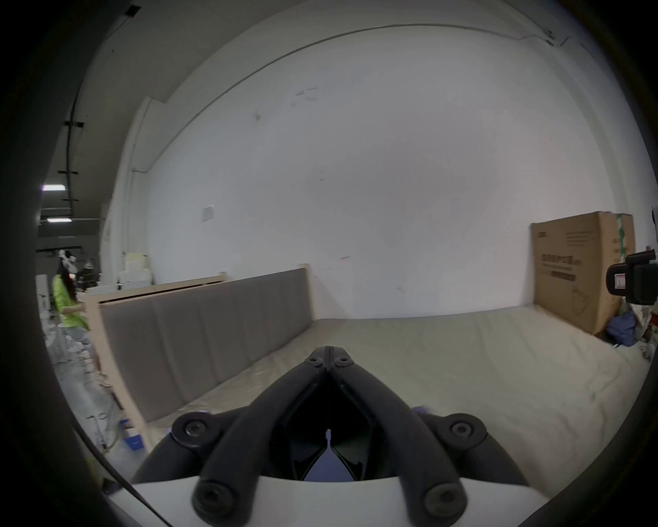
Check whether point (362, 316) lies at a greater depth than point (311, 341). yes
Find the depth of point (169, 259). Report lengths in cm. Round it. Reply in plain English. About 203 cm.
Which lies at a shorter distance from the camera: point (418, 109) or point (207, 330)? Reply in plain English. Going with point (207, 330).
